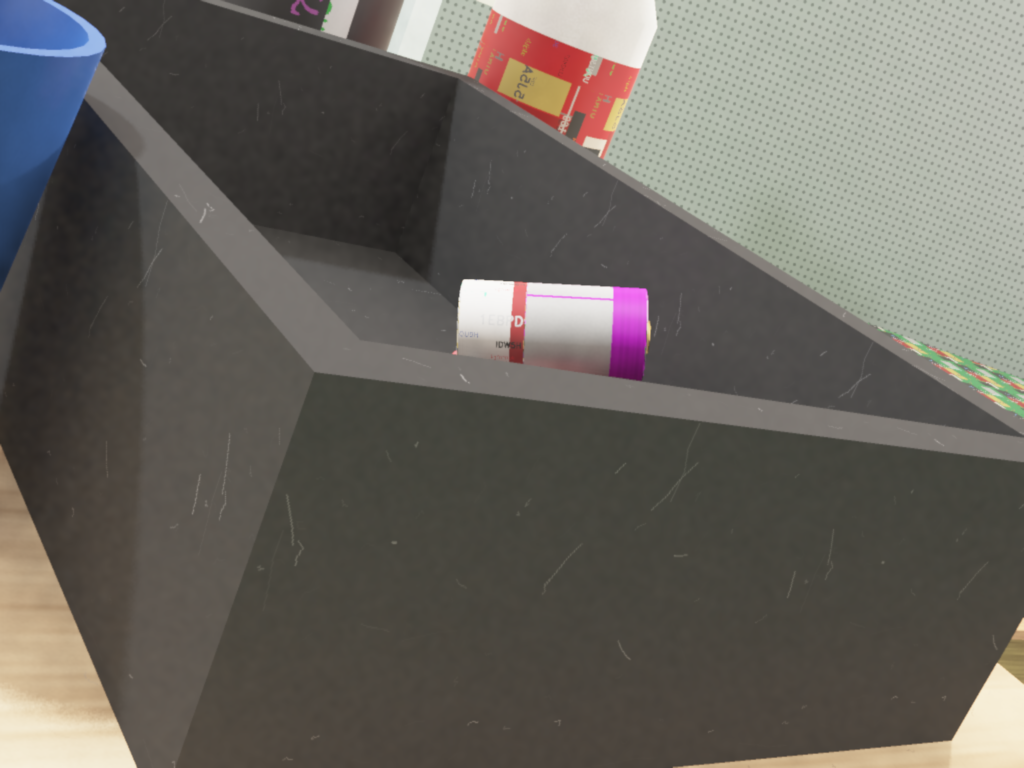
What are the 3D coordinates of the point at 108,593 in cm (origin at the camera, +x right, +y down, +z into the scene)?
(-6.8, 3.5, 22.0)

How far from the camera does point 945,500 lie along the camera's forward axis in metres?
0.264

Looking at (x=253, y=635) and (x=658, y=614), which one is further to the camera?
(x=658, y=614)

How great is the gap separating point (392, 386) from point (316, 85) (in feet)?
1.021

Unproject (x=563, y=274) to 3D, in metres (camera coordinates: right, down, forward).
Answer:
(0.017, -0.036, 0.432)

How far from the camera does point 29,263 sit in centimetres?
27.4

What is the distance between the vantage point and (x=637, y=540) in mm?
221

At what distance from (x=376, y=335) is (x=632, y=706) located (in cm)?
20.3

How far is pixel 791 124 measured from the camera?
3919mm

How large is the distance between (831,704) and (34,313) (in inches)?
7.27

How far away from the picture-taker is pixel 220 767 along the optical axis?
197 millimetres

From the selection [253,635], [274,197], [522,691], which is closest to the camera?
[253,635]

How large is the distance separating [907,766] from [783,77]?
12.367 ft

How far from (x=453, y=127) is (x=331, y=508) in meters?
0.330

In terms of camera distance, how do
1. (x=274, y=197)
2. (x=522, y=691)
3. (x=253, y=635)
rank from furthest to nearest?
1. (x=274, y=197)
2. (x=522, y=691)
3. (x=253, y=635)

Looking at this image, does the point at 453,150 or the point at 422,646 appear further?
the point at 453,150

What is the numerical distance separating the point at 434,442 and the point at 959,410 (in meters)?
0.167

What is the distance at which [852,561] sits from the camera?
10.13 inches

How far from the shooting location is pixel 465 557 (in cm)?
20.2

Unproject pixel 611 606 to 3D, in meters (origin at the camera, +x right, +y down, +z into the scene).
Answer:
(0.017, 0.038, 0.226)

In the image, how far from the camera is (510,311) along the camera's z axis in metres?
0.346

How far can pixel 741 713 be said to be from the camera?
0.263 metres
